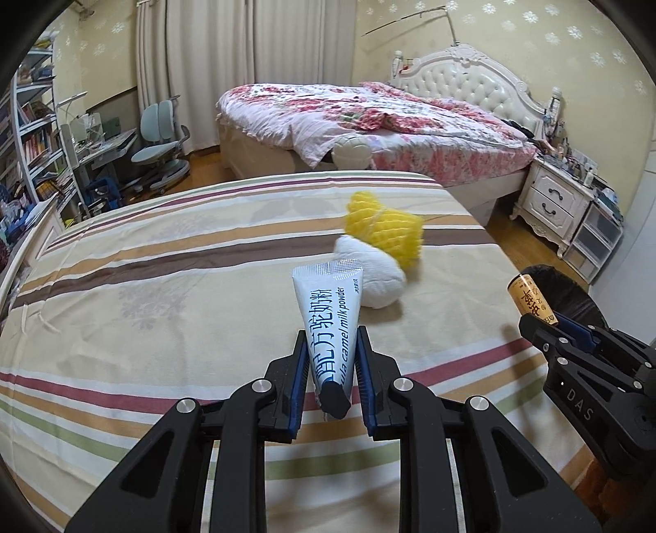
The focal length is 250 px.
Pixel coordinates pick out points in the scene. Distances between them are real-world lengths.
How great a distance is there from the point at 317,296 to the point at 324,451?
8.9 centimetres

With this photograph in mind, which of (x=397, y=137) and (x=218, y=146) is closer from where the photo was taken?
(x=397, y=137)

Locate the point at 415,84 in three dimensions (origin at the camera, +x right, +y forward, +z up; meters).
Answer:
(0.904, 2.009, 2.049)

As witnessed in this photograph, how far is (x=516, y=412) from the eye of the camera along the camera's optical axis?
4.88 inches

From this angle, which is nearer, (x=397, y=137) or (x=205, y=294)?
(x=205, y=294)

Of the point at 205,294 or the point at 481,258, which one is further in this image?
the point at 481,258

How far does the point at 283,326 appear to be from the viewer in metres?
0.175

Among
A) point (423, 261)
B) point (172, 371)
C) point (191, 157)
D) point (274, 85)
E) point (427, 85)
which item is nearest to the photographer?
point (172, 371)

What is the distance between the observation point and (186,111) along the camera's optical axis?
1.835 meters

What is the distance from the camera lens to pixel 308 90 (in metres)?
1.625

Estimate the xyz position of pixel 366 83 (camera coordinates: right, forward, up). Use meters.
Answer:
(0.344, 1.919, 1.884)

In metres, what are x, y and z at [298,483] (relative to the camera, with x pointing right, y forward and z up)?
(-0.018, 0.101, -0.113)

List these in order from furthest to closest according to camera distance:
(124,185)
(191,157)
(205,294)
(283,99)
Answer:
1. (191,157)
2. (124,185)
3. (283,99)
4. (205,294)

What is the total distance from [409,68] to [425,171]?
235.8 centimetres

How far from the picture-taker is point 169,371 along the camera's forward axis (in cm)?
14.2

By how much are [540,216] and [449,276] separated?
71.39 inches

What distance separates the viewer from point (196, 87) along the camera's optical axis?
5.633 ft

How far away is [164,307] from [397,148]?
0.666 meters

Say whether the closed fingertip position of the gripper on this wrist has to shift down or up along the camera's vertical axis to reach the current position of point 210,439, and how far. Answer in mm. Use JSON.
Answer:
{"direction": "down", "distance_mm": 17}

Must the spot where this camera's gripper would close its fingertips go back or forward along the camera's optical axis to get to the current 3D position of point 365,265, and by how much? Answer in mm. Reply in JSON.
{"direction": "forward", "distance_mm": 41}

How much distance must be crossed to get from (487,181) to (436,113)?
19.53 inches

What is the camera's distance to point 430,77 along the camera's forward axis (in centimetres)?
181.3

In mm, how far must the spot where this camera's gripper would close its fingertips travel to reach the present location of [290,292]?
77

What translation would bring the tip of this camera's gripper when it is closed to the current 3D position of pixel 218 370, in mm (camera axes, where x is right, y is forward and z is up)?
(-75, 17, -28)

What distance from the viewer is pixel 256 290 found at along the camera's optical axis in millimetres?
197

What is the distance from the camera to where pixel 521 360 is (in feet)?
0.506

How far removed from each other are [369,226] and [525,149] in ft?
5.593
